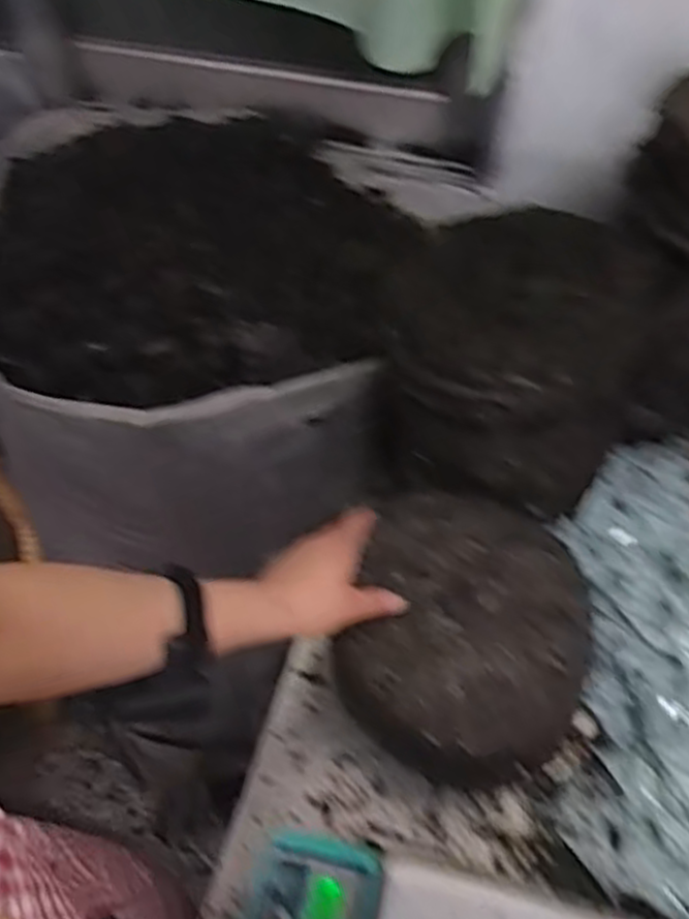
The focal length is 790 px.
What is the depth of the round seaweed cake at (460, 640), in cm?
62.0
